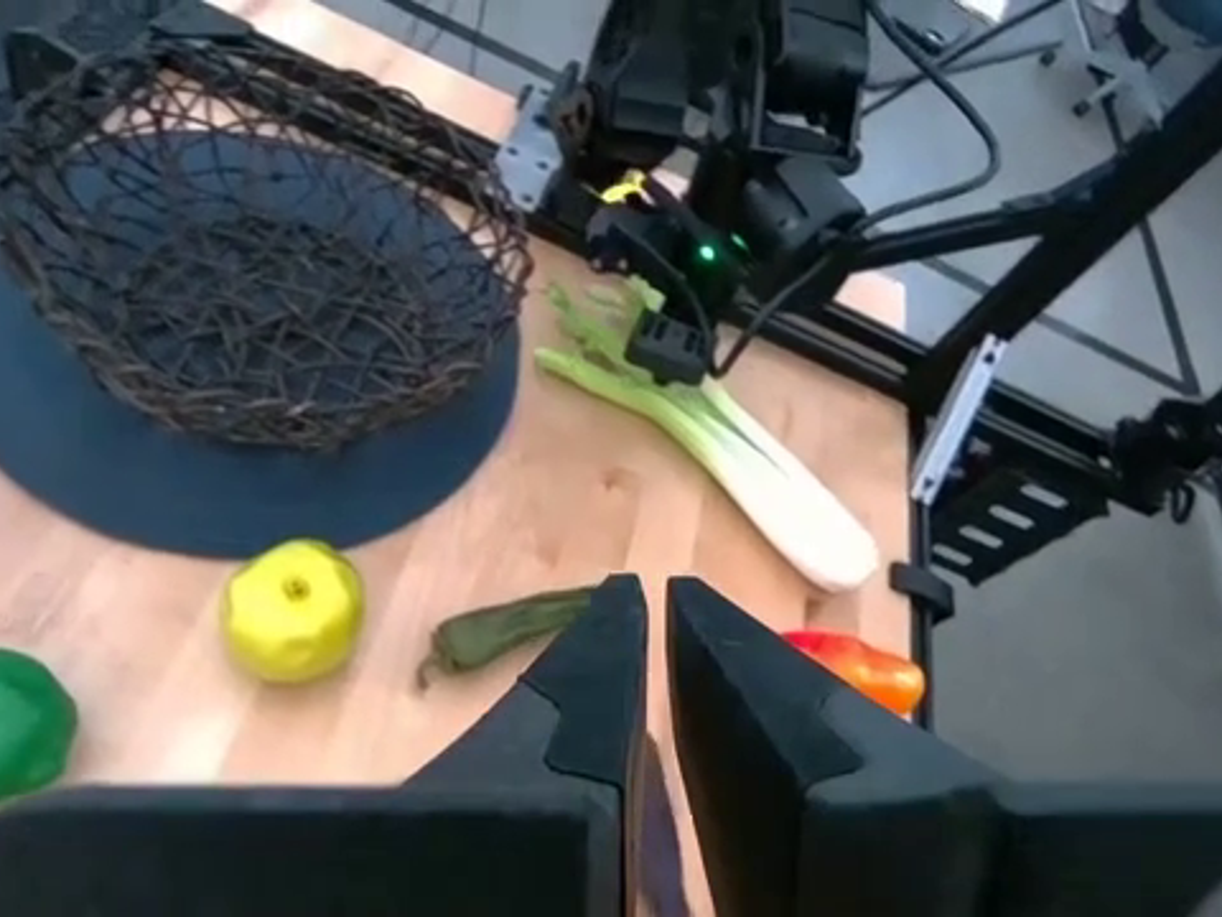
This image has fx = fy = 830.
**Going sideways from the right border of the picture to the yellow lemon, would the path cross the white-green leek's horizontal position?
[A] yes
[B] no**
A

**If a depth map placed the white-green leek at the distance where the yellow lemon really is, would the mapped distance for the white-green leek be too high or too low?
[A] too high
[B] too low**
B

**Which direction, left or right from the camera's perspective, does the white-green leek travel if someone pushes it directly away from the yellow lemon?
[A] left
[B] right**
B

